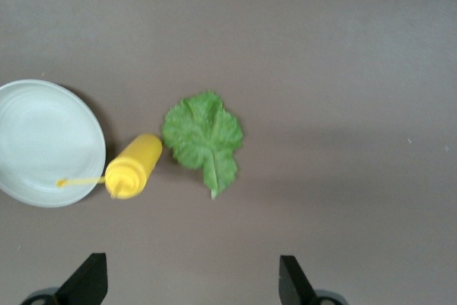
Sliding the yellow squeeze bottle near x=127, y=172 straight sideways in the image until it meets the green lettuce leaf, which direction would it travel: left or right?
right

To stack the green lettuce leaf on top of the yellow squeeze bottle near x=127, y=172, which way across the picture must the green lettuce leaf be moved, left or right?
left

